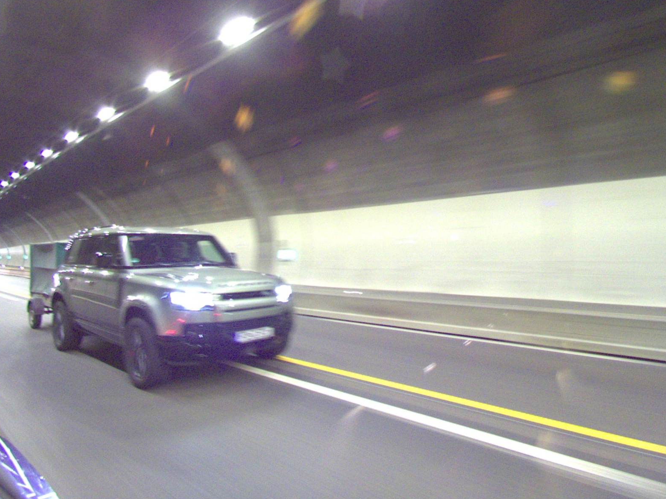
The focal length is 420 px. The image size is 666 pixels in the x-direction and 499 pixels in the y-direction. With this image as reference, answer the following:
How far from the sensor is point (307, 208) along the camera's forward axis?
17.4 metres

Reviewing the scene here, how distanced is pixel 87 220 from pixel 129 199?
10.3 metres

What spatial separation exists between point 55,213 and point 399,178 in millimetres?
36472

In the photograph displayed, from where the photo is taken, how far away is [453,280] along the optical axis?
1310 cm

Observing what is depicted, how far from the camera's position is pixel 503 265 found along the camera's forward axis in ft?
39.8

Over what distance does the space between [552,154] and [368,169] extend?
19.0ft

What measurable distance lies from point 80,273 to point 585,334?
7.63 meters

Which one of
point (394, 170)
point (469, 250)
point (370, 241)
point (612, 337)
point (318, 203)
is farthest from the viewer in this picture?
point (318, 203)

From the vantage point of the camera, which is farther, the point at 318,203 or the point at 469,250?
the point at 318,203

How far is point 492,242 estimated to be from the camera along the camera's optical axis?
40.6ft

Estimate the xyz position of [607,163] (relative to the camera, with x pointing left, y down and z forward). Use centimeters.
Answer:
(-666, -202, 1002)

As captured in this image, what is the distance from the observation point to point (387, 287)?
14.8m

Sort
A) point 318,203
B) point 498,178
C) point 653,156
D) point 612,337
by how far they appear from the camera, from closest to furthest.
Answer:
1. point 612,337
2. point 653,156
3. point 498,178
4. point 318,203

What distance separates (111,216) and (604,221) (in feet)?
101

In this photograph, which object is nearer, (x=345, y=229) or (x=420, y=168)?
(x=420, y=168)

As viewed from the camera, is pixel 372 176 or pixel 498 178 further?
pixel 372 176

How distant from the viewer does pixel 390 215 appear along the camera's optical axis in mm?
14764

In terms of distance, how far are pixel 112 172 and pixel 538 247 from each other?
923 inches

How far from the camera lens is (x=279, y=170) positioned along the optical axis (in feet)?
56.1

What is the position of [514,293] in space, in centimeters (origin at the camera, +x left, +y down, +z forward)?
(-508, 119, 1170)

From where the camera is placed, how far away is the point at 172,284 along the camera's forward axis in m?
6.31

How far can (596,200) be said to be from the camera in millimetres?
10405

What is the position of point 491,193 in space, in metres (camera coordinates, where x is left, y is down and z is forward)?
(-4.60, -1.58, 12.15)
